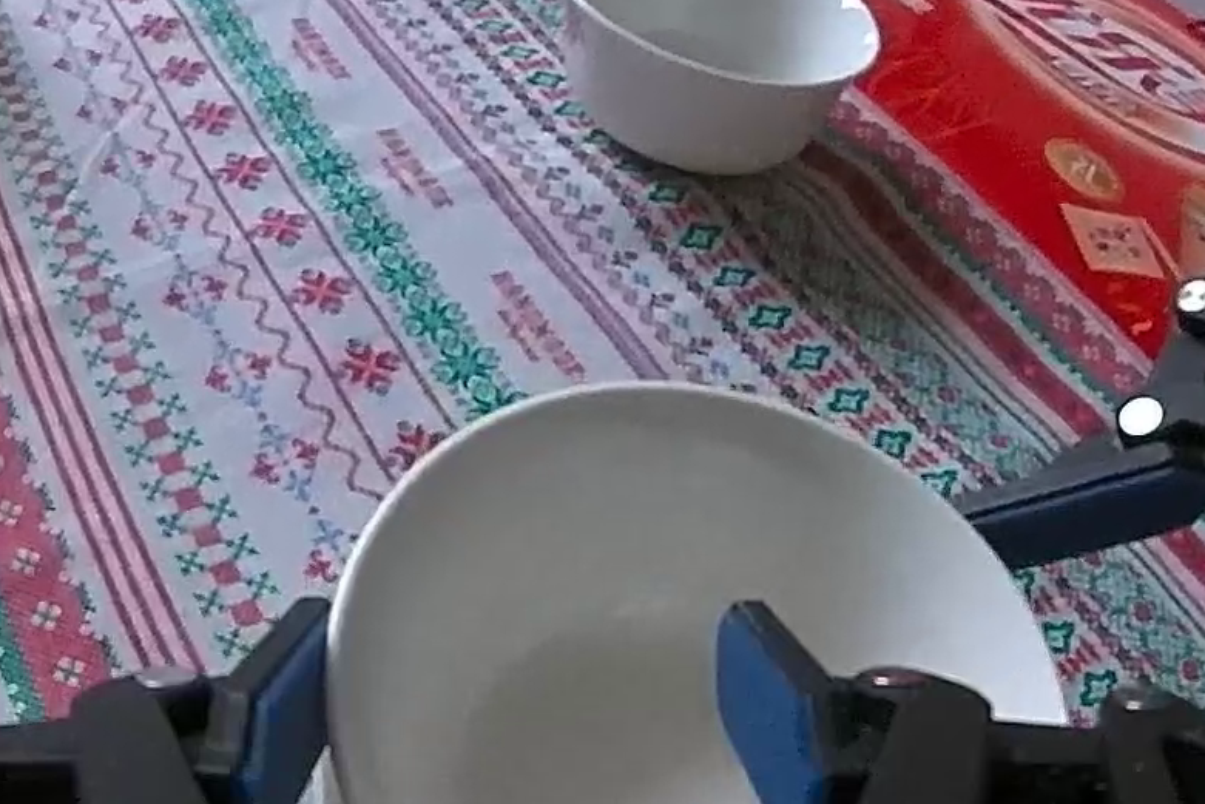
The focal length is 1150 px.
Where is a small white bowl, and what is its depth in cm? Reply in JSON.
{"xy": [713, 31], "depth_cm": 40.4}
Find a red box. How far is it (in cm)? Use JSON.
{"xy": [1077, 102], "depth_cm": 49.1}
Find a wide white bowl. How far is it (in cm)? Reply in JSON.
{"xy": [642, 628], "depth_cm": 19.2}
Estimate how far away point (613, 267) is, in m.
0.337
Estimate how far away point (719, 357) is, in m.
0.318
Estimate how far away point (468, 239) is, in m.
0.332
